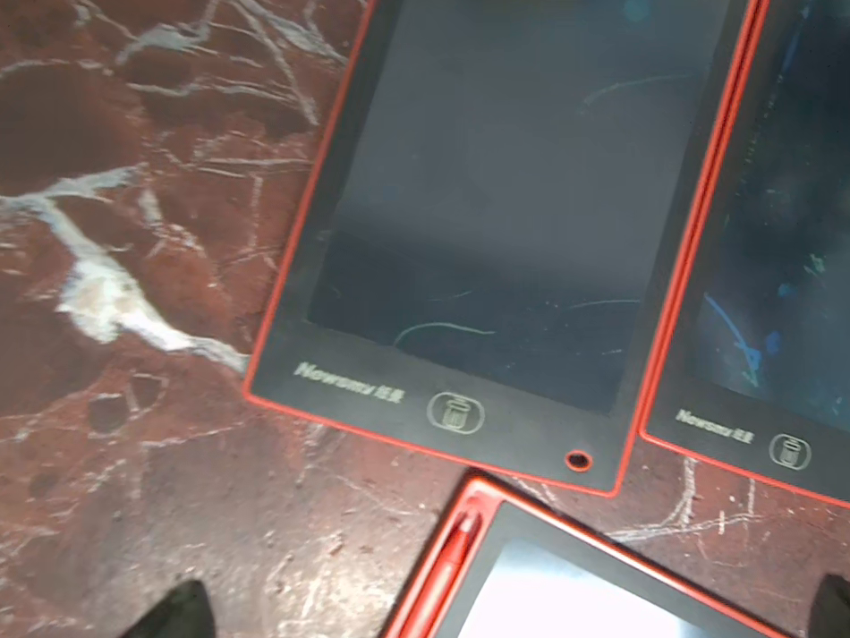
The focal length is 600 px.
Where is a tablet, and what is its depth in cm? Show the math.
Position in the image: (467, 311)
Edges: (344, 79), (697, 185)
Apparent size = sqrt((697 - 344)^2 + (185 - 79)^2) = 369 px
True size ≈ 14.1 cm
Distance = focal length * true size / apparent size = 600 * 14.1 / 369 = 22.9 cm
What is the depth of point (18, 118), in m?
0.184
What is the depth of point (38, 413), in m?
0.186
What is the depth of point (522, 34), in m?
0.223
